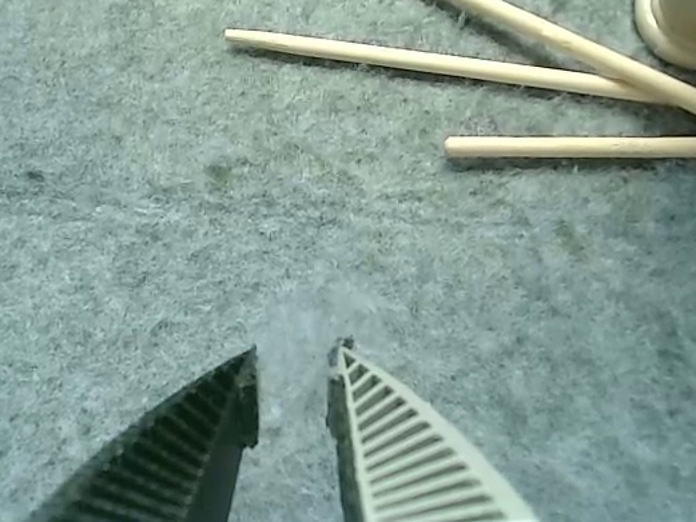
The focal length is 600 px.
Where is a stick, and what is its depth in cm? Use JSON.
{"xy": [309, 47], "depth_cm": 19.0}
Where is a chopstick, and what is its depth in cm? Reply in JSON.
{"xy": [457, 147], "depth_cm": 17.4}
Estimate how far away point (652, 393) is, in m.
0.153
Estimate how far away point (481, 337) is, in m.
0.163
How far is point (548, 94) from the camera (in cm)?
17.9
